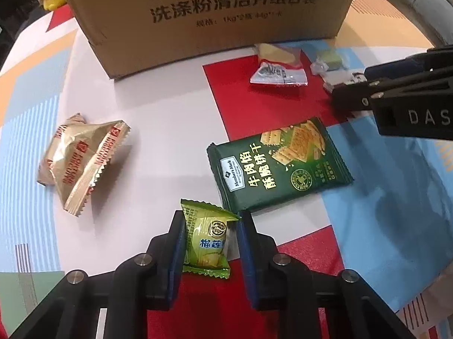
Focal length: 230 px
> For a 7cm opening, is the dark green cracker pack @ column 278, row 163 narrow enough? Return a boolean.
true
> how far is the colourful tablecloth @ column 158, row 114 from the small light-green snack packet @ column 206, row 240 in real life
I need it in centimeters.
10.4
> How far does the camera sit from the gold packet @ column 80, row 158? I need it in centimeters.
12.4
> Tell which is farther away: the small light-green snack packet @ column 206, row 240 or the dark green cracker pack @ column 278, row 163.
dark green cracker pack
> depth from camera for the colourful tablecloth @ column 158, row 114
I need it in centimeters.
16.9
